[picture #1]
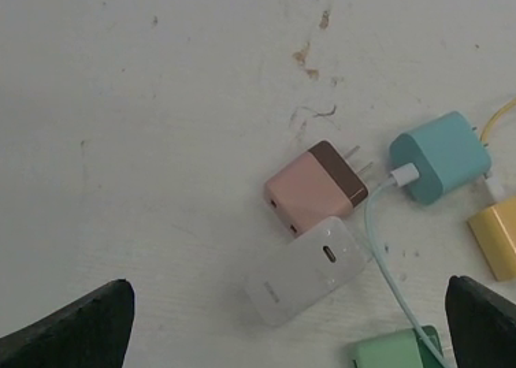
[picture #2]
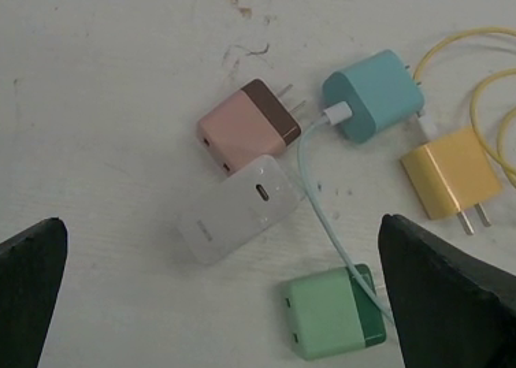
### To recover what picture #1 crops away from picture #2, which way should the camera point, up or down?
down

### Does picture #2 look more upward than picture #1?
no

